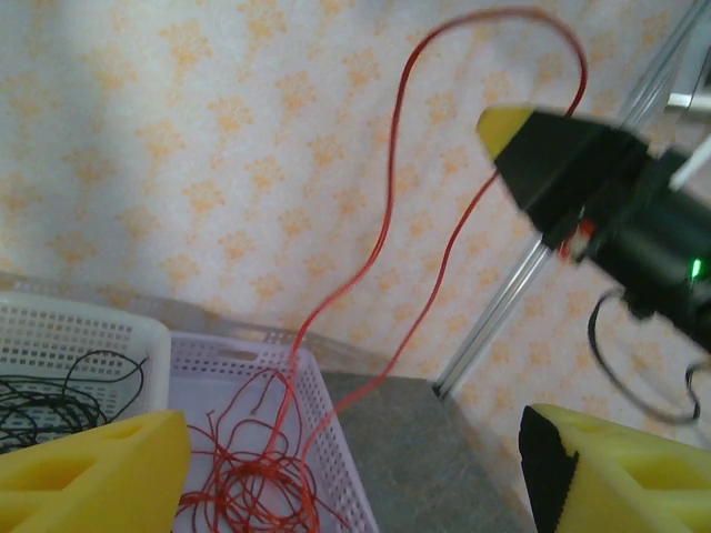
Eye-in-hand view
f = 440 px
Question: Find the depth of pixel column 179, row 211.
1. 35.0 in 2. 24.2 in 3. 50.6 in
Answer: 2. 24.2 in

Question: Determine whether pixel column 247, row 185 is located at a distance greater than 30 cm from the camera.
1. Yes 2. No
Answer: 1. Yes

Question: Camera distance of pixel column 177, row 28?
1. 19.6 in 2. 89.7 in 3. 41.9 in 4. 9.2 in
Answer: 1. 19.6 in

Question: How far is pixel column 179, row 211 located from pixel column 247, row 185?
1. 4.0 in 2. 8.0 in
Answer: 1. 4.0 in

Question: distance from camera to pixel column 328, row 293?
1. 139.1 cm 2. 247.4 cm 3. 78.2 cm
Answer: 3. 78.2 cm

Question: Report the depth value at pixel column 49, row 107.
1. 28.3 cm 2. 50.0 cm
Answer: 2. 50.0 cm

